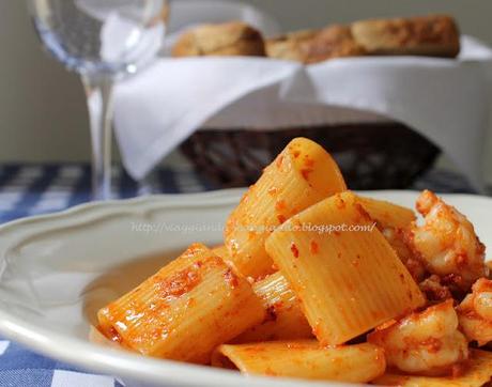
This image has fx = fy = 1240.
<question>Let me know the depth of the shrimp @ 447,243. Use centimetres.</question>
<answer>42.3</answer>
<question>Which lies at a shorter distance from the camera: the paccheri pasta tube @ 304,360 or the glass stem?</question>
<answer>paccheri pasta tube</answer>
<question>Where along the depth axis is the peeled prawn @ 424,341, counting from the camera (centimetres)?</question>
<answer>37.9</answer>
<question>How far away from the viewer does the spot at pixel 405,246 sit (centimetres)?</question>
<answer>42.8</answer>
